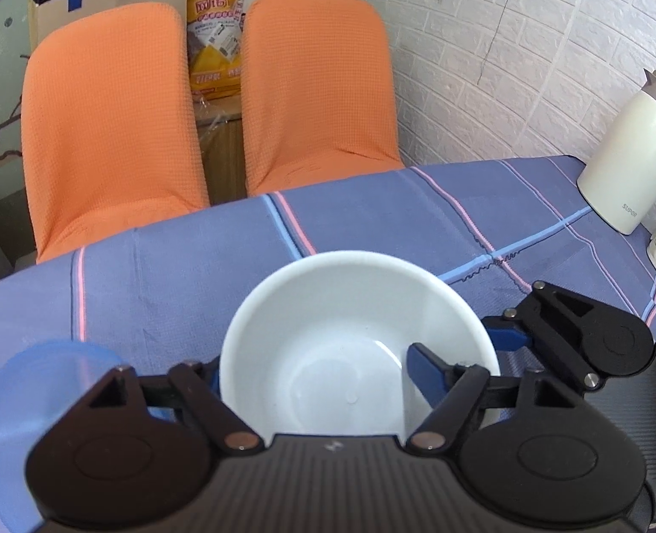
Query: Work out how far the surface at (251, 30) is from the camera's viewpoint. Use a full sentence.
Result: The surface at (251, 30) lies at roughly 46.7 centimeters from the camera.
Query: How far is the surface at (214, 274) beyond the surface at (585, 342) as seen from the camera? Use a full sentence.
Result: The extra depth of the surface at (214, 274) over the surface at (585, 342) is 6.5 centimeters.
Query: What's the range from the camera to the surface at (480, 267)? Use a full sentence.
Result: The camera sees the surface at (480, 267) at a depth of 22.2 centimeters.
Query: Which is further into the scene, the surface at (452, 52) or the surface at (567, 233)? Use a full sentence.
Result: For the surface at (452, 52) versus the surface at (567, 233), the deeper object is the surface at (452, 52).
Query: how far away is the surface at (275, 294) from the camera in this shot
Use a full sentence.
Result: The camera depth at the surface at (275, 294) is 13.1 centimeters.
